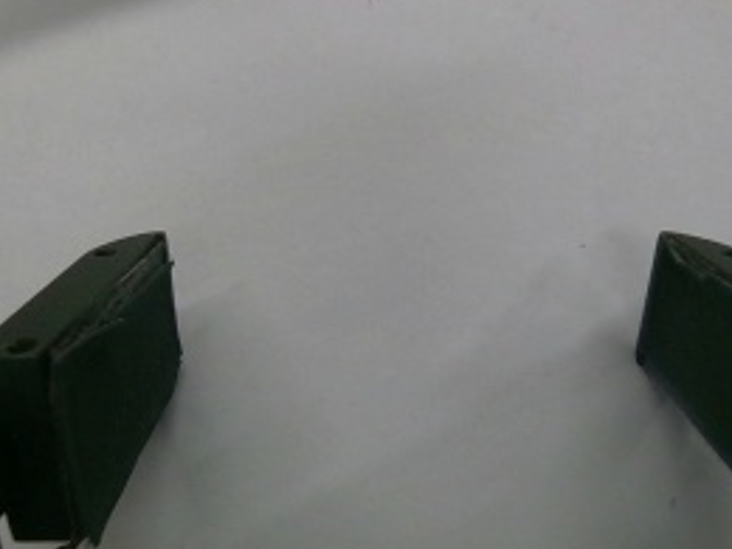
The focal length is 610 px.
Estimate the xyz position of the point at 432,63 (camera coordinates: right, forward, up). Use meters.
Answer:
(0.015, 0.136, 0.047)

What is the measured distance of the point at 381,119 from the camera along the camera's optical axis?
129 mm

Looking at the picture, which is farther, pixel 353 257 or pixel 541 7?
pixel 541 7

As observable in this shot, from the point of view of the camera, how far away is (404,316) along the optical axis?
0.110 meters

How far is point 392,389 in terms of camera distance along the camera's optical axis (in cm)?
10.4

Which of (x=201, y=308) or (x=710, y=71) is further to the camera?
(x=710, y=71)

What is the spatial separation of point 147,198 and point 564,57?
0.095 metres

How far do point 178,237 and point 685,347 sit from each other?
8.9cm

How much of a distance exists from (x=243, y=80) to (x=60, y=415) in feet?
0.299

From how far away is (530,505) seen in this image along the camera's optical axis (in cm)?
9.6

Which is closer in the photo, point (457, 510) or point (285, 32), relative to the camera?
point (457, 510)

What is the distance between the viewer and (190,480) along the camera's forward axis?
0.099 metres

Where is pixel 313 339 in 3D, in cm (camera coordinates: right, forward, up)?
(-0.9, 10.9, -1.1)

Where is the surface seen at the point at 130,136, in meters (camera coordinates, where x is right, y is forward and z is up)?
(-0.049, 0.128, 0.029)

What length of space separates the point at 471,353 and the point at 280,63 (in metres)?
0.077

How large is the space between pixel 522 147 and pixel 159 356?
8.1 centimetres

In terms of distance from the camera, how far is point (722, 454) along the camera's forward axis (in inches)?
3.17

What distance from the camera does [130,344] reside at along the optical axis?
8.0 cm

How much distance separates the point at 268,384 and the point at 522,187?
0.204 feet

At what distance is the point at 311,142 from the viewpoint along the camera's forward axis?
12.7 centimetres

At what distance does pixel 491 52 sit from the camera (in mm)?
137
